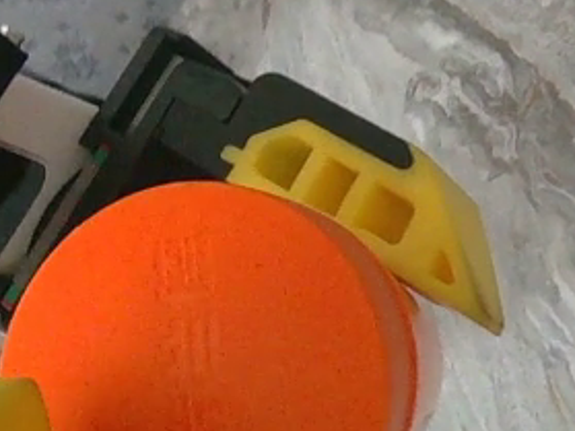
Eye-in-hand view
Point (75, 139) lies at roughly 7.6 inches from the camera.
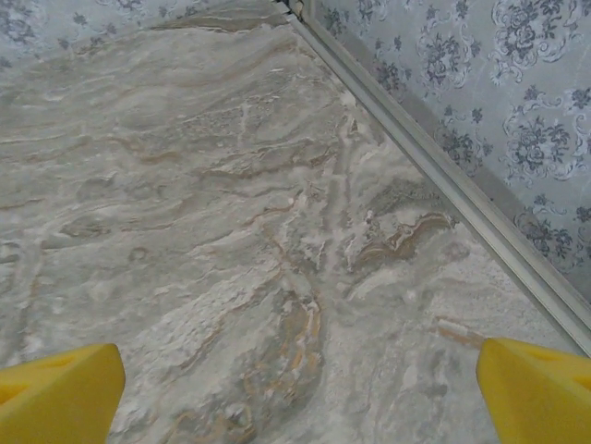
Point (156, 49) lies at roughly 15.2 inches from the camera.
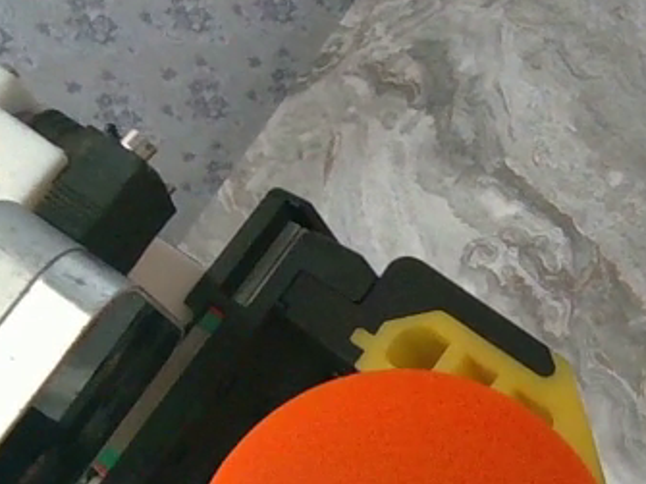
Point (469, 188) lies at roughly 20.7 inches from the camera.
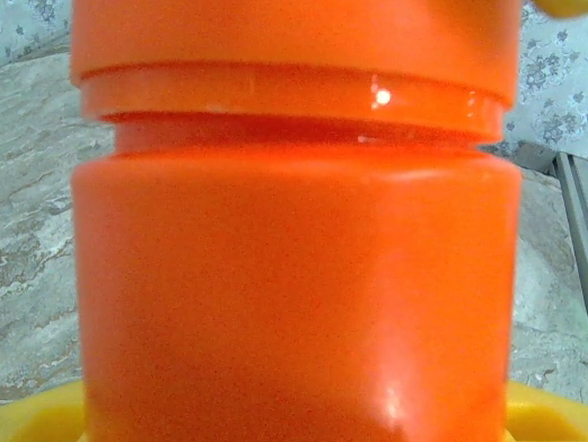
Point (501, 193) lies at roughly 2.1 inches from the camera.
